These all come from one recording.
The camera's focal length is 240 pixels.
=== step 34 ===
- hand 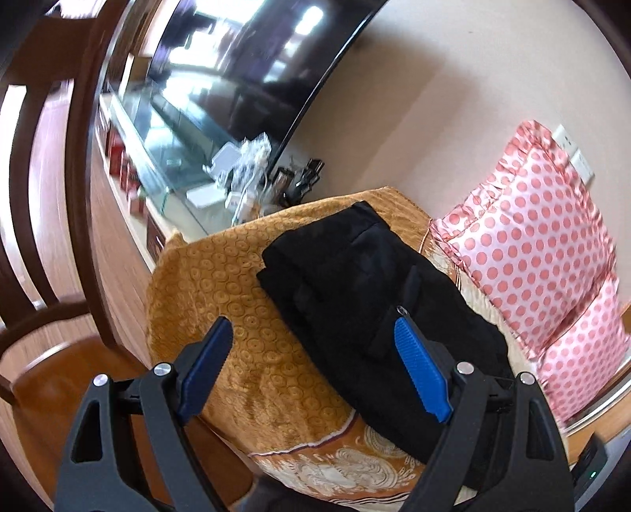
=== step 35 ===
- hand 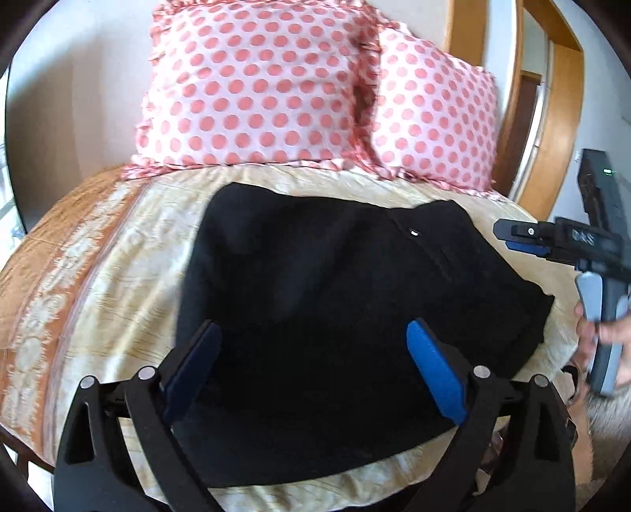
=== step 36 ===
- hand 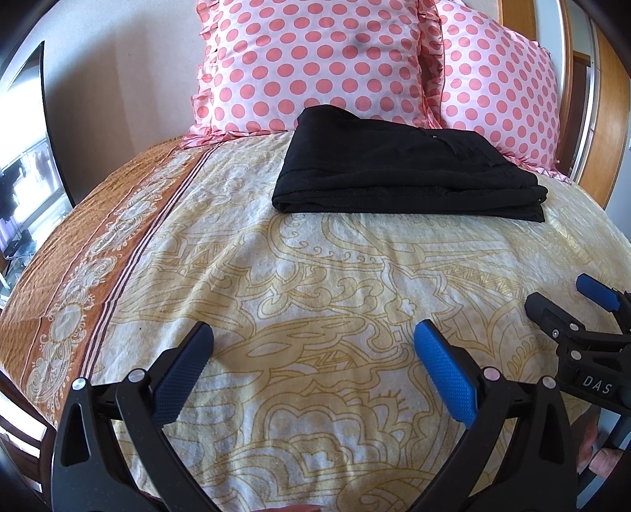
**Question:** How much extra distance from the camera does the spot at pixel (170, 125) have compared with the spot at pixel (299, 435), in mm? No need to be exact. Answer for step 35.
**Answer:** Roughly 240 mm.

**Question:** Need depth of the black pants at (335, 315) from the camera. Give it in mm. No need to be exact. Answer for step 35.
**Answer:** The camera is 151 mm from the black pants at (335, 315).

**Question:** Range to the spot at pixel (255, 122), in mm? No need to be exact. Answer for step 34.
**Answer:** It's roughly 614 mm from the lens.

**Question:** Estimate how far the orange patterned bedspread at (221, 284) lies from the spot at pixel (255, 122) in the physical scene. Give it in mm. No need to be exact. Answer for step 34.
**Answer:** My estimate is 629 mm.

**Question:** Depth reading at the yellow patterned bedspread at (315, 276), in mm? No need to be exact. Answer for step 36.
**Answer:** I'd estimate 140 mm.

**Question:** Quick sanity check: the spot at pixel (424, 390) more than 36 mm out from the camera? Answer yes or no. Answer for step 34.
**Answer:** Yes.

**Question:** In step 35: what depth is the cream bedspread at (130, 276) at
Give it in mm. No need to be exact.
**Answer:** 164 mm, roughly.

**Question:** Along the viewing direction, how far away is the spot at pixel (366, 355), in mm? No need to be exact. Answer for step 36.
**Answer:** It's roughly 104 mm from the lens.

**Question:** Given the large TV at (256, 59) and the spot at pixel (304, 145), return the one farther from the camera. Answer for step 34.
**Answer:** Looks like the spot at pixel (304, 145).

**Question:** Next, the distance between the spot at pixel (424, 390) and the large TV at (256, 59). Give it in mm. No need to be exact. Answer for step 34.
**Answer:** I'd say 824 mm.

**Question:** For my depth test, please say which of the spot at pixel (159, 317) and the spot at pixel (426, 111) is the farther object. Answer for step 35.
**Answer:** That's the spot at pixel (426, 111).

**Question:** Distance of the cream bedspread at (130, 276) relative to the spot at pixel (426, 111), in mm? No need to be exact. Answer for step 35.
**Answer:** About 570 mm.

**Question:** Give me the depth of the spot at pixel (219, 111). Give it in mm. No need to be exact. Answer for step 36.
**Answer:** Roughly 364 mm from the viewpoint.

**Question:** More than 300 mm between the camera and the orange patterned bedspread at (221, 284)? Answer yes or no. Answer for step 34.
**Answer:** No.

